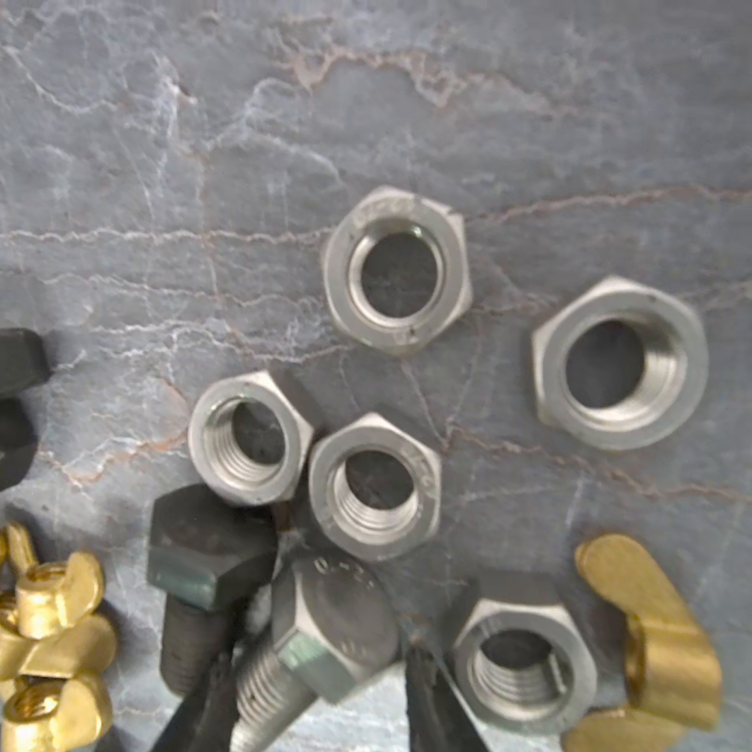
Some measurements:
Operator: gripper aperture needed for the silver nut at (391, 210)?
Robot: Probably around 2.5 cm.
Operator: Camera-to-silver nut at (391, 210) range?
Robot: I'd say 7.7 cm.
